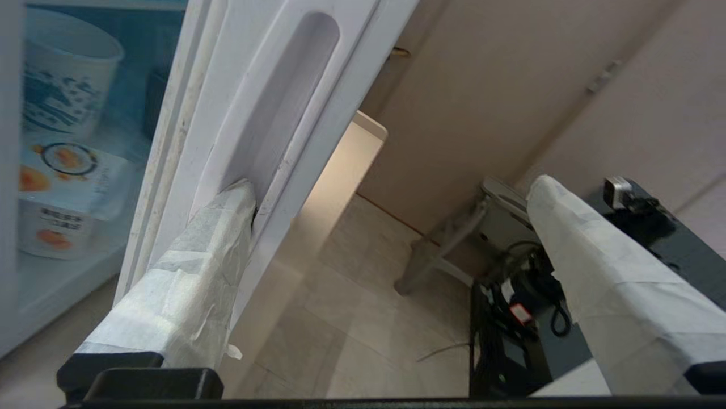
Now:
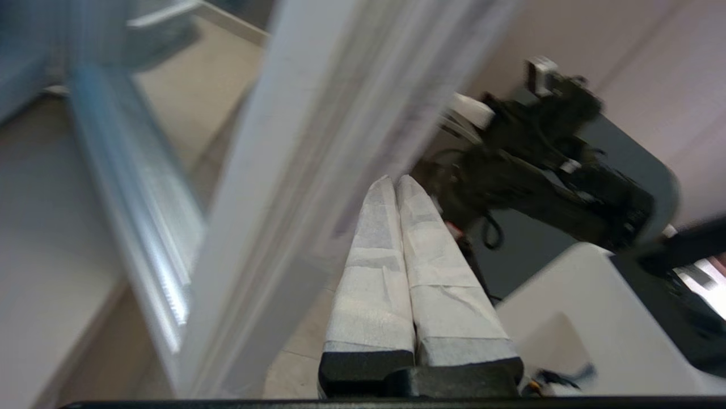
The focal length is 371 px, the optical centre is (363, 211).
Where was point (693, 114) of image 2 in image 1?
out of view
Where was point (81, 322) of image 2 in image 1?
[260, 338]
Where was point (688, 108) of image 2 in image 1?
out of view
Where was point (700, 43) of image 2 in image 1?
out of view
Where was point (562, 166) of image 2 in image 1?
hidden
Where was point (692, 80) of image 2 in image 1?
out of view
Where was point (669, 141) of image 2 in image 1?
out of view
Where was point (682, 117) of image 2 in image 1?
out of view
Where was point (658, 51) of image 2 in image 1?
out of view
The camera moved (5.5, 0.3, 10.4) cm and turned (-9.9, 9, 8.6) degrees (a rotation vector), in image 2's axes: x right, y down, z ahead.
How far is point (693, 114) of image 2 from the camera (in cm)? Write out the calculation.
Same point in image 1: out of view, so can't triangulate
Estimated depth ≈ 173.4 cm
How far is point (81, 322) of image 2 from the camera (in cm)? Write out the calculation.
Same point in image 1: (260, 338)
Lens distortion: small
With the camera's turn undone = (260, 338) rotated by (9.9, -9, -8.6) degrees = (217, 293)
Shift in x = 217 − 81 = 136 px
Pixels from centre = 217 − 363 = -146 px
Depth = (focal length × move right − pixels from centre × move ahead) ÷ shift = (371 × 5.5 − (-146) × 10.4) ÷ 136 = (2040.5 − (-1518.4)) ÷ 136 = 3558.9 ÷ 136 = 26.2 cm
